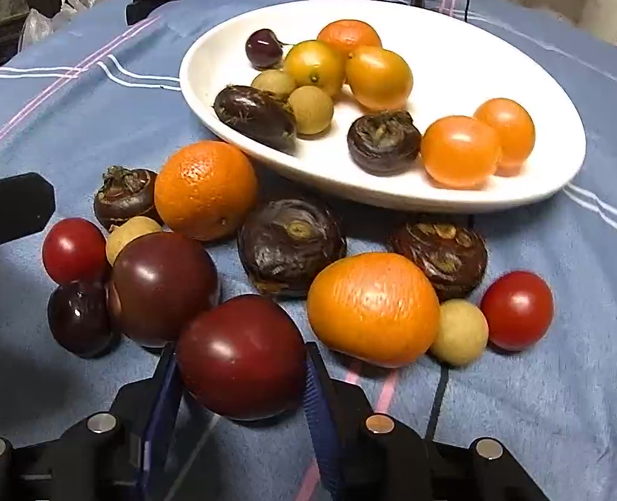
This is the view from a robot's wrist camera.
1. What's the distance to the dark cherry at pixel (263, 48) from the camera position?
a: 36 cm
b: 15 cm
c: 23 cm
c
2. From the camera, how far is the dark red tomato at pixel (162, 288)?
a: 20 cm
b: 11 cm
c: 6 cm
b
3. Compute the depth of the large orange at pixel (207, 189) in camera coordinates.
a: 14 cm
b: 55 cm
c: 7 cm
d: 28 cm
a
4. What depth does the camera see the white oval plate at pixel (540, 99) at?
a: 21 cm
b: 10 cm
a
5. Which has more distance from the camera: the spot at pixel (301, 154) or the spot at pixel (68, 314)?
a: the spot at pixel (301, 154)
b: the spot at pixel (68, 314)
a
6. Is the spot at pixel (92, 54) more remote from the camera than the spot at pixel (313, 92)?
a: No
b: Yes
b
